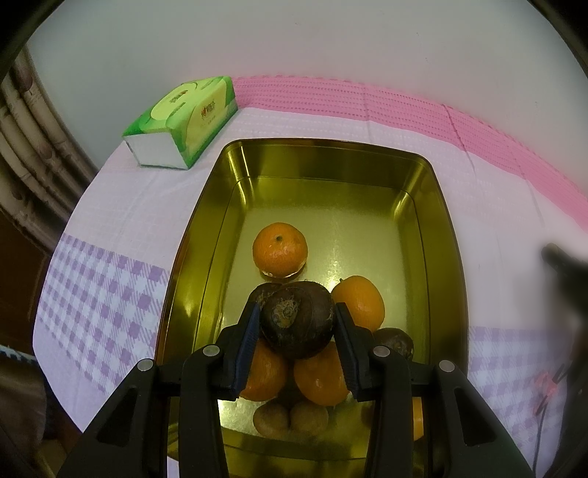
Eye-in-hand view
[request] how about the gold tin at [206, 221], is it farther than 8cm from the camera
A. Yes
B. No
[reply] A.
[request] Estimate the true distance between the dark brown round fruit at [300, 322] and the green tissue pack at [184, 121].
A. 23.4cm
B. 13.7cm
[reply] A.
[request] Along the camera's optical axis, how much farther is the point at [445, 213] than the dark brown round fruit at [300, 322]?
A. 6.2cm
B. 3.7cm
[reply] B.
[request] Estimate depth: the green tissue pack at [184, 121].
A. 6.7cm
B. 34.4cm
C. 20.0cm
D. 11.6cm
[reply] C.
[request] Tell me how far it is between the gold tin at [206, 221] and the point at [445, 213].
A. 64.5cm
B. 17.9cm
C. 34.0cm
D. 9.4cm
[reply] B.
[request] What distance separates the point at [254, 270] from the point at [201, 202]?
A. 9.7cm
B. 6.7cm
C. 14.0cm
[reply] B.
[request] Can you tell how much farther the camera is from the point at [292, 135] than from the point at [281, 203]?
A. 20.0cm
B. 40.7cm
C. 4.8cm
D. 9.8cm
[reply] C.
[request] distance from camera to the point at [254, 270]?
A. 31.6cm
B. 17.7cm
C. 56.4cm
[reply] B.
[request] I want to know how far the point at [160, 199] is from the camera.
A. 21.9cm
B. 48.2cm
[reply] A.
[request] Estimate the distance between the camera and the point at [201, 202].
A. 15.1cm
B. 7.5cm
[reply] A.
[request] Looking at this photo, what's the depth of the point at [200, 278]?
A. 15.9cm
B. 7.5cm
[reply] A.
